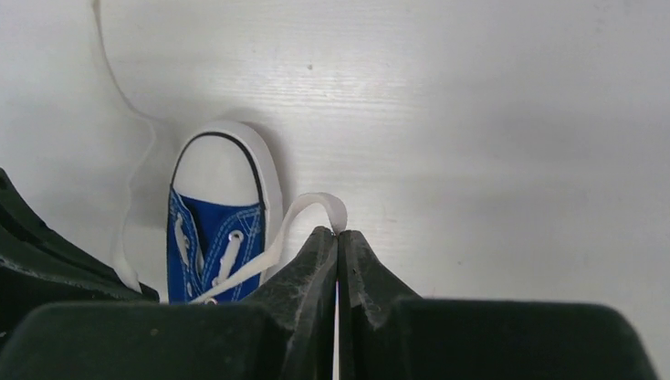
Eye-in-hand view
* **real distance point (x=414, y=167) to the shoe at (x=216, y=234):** 14.8 centimeters.
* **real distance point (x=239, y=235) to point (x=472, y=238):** 16.7 centimeters.
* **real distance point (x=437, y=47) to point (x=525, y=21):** 5.7 centimeters.
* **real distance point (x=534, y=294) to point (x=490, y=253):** 4.4 centimeters.
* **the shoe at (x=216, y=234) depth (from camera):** 27.6 centimeters.
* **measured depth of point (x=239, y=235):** 27.5 centimeters.
